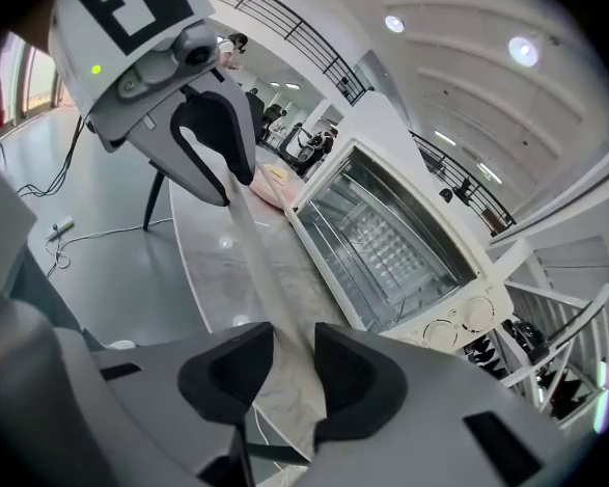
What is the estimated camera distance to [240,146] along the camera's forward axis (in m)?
0.123

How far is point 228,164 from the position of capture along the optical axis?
0.143 m

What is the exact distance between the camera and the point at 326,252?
39.4 cm

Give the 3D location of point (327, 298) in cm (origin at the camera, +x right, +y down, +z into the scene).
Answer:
(4.7, 11.3, 31.1)

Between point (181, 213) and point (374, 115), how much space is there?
17.182 ft

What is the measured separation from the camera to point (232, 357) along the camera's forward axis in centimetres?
5.8

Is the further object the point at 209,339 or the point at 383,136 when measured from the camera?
the point at 383,136

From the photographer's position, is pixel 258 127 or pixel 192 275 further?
pixel 258 127

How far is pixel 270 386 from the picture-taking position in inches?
5.87

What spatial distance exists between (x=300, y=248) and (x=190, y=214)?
0.786ft

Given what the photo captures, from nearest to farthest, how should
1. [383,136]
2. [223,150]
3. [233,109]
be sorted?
1. [233,109]
2. [223,150]
3. [383,136]

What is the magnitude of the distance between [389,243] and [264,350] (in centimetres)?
46.3

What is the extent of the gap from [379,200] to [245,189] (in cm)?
32.1

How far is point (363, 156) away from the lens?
0.279m

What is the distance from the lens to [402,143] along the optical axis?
3104mm

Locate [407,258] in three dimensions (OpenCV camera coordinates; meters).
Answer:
(0.297, 0.041, 0.410)

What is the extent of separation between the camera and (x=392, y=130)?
3206mm

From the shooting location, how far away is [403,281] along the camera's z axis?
40.8cm

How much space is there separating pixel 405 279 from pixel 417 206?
270 mm

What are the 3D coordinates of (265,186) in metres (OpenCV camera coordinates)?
(-0.115, -0.169, 0.439)

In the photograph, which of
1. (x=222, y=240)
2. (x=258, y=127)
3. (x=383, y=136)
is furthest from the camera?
(x=383, y=136)

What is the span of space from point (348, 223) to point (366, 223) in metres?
0.068

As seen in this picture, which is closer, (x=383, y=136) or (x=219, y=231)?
(x=219, y=231)
